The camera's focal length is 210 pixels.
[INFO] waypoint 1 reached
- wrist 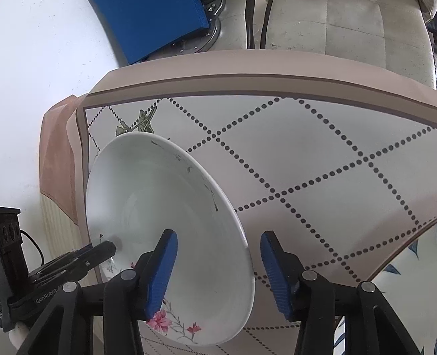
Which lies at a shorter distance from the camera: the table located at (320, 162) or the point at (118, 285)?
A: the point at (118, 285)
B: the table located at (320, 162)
A
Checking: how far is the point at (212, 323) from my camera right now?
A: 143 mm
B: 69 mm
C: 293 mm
A
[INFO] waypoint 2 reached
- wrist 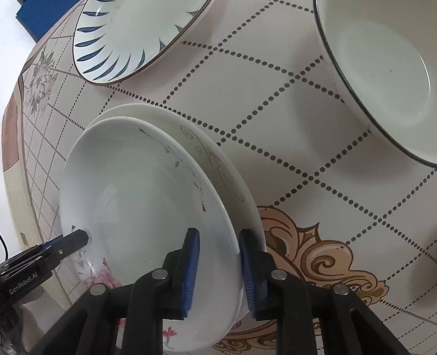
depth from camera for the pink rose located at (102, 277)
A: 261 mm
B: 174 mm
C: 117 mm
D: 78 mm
B
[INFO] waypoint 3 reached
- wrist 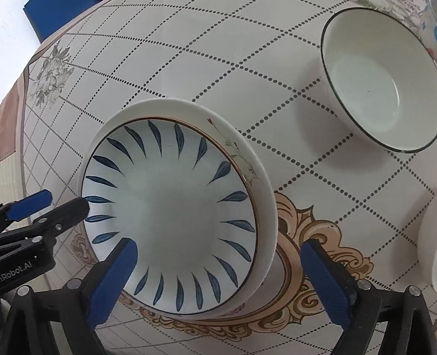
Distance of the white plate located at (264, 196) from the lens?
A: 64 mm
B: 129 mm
B
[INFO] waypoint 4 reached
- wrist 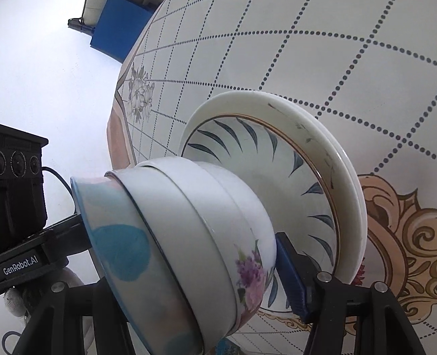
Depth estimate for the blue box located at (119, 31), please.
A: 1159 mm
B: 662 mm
B
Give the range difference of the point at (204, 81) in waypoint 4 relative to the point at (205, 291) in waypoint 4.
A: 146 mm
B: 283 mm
A
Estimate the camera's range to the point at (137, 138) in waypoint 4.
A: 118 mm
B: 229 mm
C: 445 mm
C
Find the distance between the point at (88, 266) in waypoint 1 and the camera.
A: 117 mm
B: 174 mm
B
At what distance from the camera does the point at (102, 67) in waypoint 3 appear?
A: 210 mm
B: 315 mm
A
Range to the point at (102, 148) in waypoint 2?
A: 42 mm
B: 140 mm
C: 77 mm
B
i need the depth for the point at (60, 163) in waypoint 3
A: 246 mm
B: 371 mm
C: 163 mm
A
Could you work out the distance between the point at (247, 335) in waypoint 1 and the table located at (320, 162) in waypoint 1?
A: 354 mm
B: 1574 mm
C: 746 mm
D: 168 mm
D
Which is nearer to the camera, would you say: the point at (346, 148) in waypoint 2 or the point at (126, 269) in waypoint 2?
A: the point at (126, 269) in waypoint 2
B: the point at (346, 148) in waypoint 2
B
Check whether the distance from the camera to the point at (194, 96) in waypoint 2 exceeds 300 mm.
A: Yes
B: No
B
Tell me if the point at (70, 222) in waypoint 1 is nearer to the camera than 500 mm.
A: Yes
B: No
A
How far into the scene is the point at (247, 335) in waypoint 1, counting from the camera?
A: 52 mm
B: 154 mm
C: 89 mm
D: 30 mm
B
